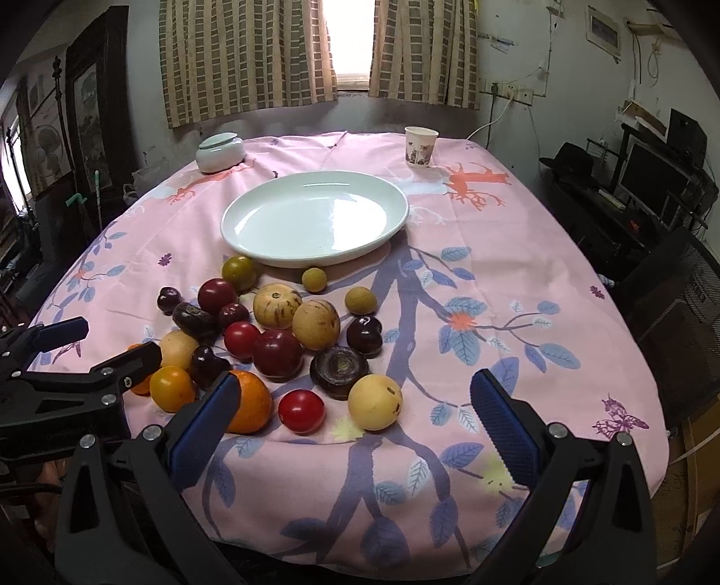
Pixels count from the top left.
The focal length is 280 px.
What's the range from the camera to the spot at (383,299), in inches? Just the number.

10.8

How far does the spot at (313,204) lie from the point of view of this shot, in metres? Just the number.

0.413

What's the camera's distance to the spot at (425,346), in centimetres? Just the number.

23.0

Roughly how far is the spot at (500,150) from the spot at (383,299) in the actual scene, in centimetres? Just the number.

127.1

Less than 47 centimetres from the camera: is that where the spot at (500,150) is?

No

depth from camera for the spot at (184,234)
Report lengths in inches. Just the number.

15.1

